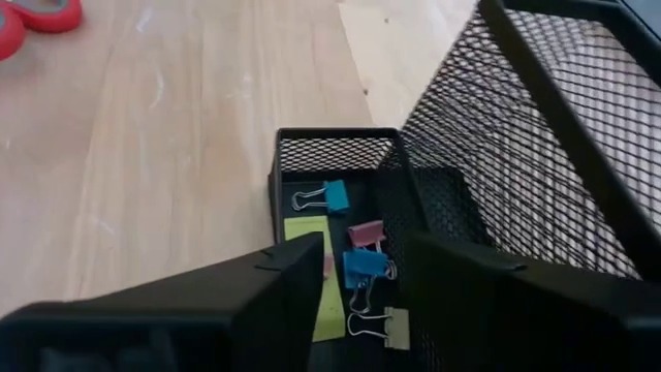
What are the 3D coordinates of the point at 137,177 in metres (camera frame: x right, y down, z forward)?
(-0.086, -0.004, 0.146)

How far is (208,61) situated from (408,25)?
158 millimetres

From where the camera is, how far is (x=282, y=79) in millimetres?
198

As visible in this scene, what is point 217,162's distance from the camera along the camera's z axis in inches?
6.29

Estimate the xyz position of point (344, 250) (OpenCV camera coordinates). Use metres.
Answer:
(0.006, 0.029, 0.151)

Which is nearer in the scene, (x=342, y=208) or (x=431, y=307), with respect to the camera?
(x=431, y=307)

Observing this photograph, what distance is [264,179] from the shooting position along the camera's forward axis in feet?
0.530

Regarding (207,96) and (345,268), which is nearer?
(345,268)

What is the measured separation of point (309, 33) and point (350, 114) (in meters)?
0.072

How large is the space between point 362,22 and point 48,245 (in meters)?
0.228

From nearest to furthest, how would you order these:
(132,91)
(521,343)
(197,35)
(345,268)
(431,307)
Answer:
(521,343)
(431,307)
(345,268)
(132,91)
(197,35)

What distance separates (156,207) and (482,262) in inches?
5.08

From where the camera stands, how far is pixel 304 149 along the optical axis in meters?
0.152

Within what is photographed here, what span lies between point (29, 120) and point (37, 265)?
69 mm

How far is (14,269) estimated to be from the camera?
0.389 feet

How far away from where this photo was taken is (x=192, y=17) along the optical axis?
0.674 feet

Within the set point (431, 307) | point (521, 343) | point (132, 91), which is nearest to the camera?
point (521, 343)

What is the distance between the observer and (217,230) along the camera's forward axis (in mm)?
143

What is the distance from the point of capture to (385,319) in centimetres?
14.0

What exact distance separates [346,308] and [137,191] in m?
0.102

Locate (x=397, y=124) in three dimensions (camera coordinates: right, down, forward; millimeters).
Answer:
(39, -38, 202)

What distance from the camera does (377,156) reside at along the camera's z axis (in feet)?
0.540
